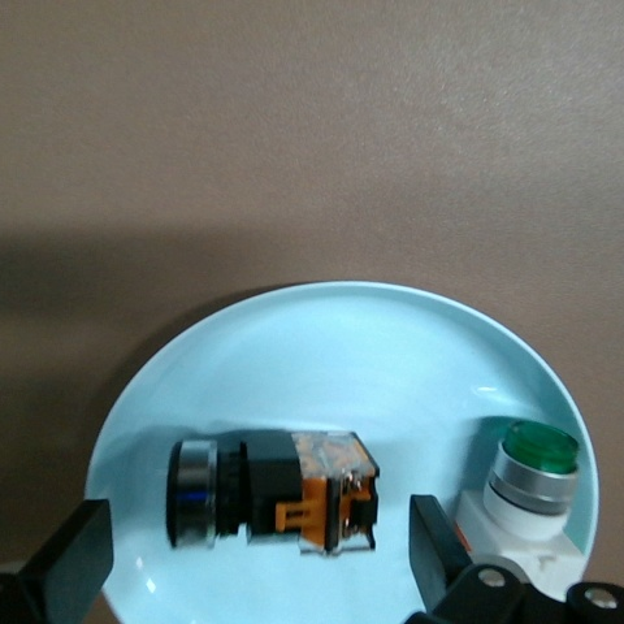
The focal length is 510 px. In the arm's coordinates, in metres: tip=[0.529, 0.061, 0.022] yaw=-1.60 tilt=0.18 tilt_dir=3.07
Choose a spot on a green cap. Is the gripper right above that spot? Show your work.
Green cap: pixel (546, 449)
Going straight down, the gripper lands at: (264, 508)
Gap right in the image ≈ 0.095 m
Gap up in the image ≈ 0.016 m
Image right, in the arm's axes = (cos(yaw), sin(yaw)) = (cos(-1.60), sin(-1.60)) = (-0.029, -1.000)
Image up, in the arm's axes = (-sin(yaw), cos(yaw)) = (1.000, -0.029)
Move = gap right * image right + gap up * image up = 0.095 * (-0.029, -1.000) + 0.016 * (1.000, -0.029) = (0.013, -0.095) m
Goal = tip + move = (0.529, 0.061) + (0.013, -0.095) = (0.542, -0.034) m
Distance to move = sqrt(0.013^2 + (-0.095)^2) = 0.096 m
Lined up (within 0.02 m)? 0.096 >= 0.02, so no
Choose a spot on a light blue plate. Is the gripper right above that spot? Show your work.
Light blue plate: pixel (397, 364)
Going straight down, the gripper lands at: (264, 508)
Gap right in the image ≈ 0.047 m
Gap up in the image ≈ 0.038 m
Image right, in the arm's axes = (cos(yaw), sin(yaw)) = (cos(-1.60), sin(-1.60)) = (-0.029, -1.000)
Image up, in the arm's axes = (-sin(yaw), cos(yaw)) = (1.000, -0.029)
Move = gap right * image right + gap up * image up = 0.047 * (-0.029, -1.000) + 0.038 * (1.000, -0.029) = (0.037, -0.048) m
Goal = tip + move = (0.529, 0.061) + (0.037, -0.048) = (0.566, 0.013) m
Distance to move = sqrt(0.037^2 + (-0.048)^2) = 0.061 m
Lined up (within 0.02 m)? 0.061 >= 0.02, so no
